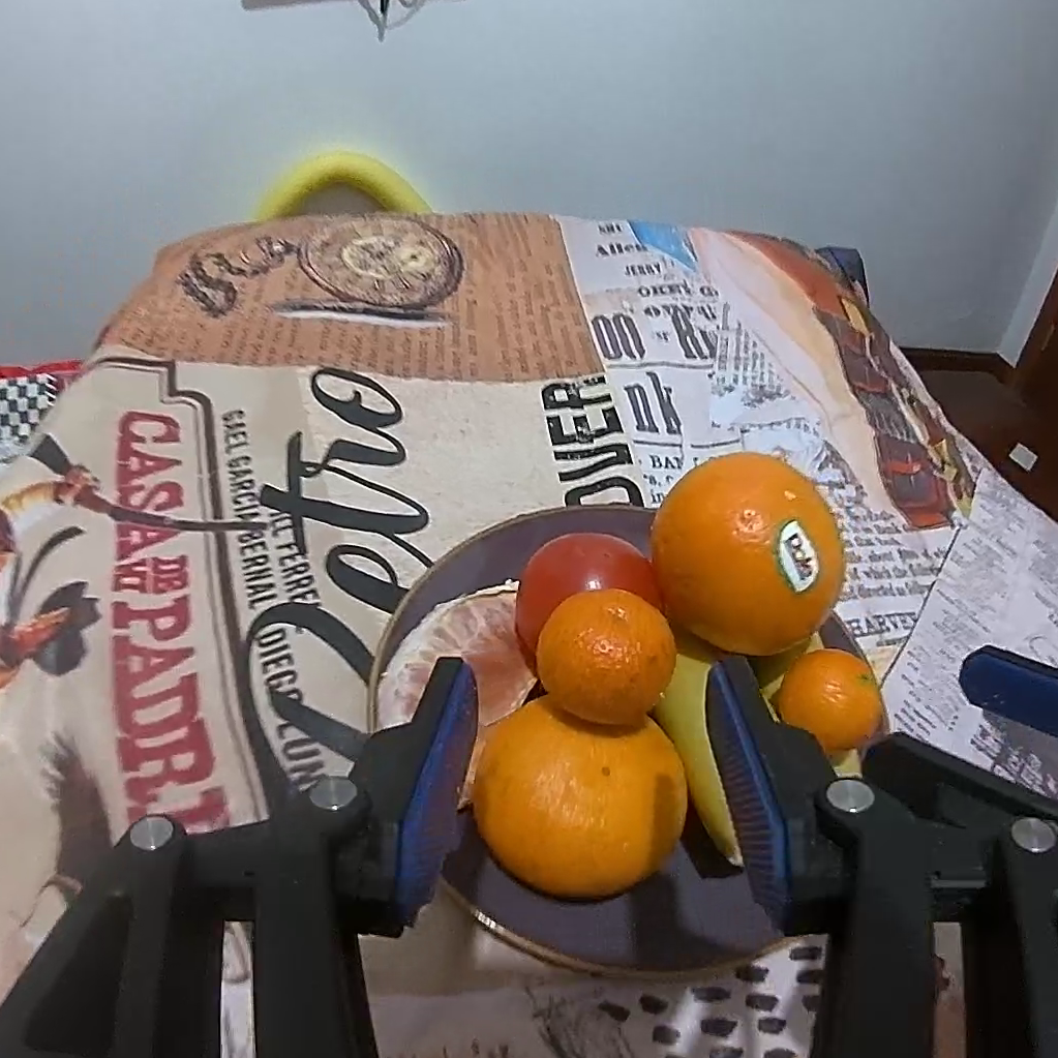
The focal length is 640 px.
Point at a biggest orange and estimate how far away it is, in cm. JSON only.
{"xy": [746, 538], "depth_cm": 17.8}
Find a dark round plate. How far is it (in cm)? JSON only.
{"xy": [694, 915], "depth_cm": 17.1}
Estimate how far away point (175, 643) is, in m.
0.210
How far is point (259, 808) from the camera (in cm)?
17.1
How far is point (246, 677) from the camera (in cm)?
20.4
